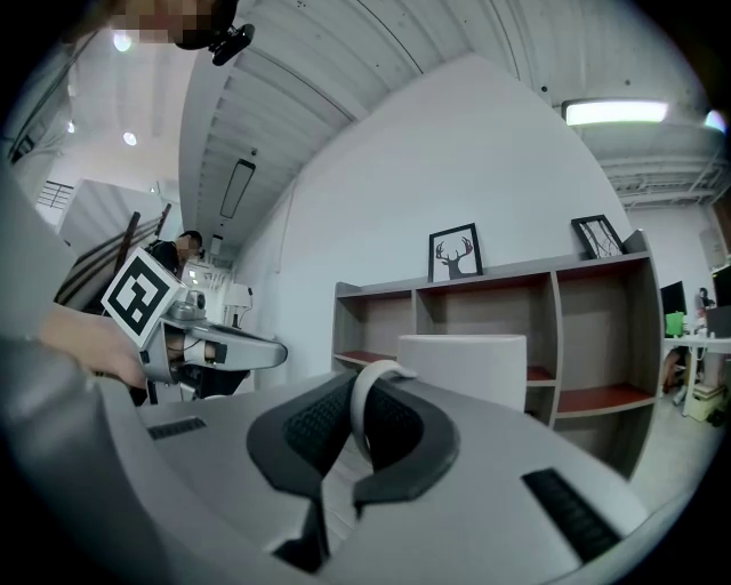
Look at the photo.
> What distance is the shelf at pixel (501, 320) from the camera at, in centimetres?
37.6 cm.
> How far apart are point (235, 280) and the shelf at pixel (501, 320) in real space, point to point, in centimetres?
428.0 cm.
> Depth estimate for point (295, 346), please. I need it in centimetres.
101.3 cm.
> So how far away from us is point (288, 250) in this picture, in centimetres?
137.5 cm.
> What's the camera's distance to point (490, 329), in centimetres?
39.3 cm.
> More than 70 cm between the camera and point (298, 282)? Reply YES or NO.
YES.
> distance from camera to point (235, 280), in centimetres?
326.0 cm.
